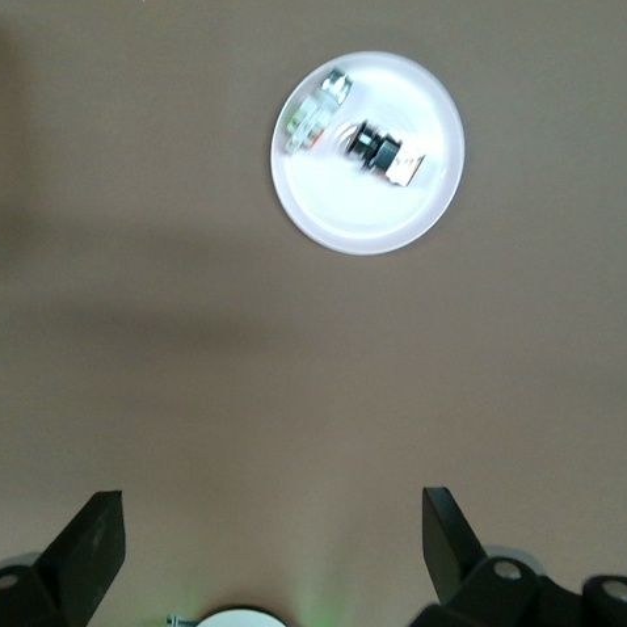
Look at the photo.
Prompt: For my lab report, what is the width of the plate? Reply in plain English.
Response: 0.187 meters

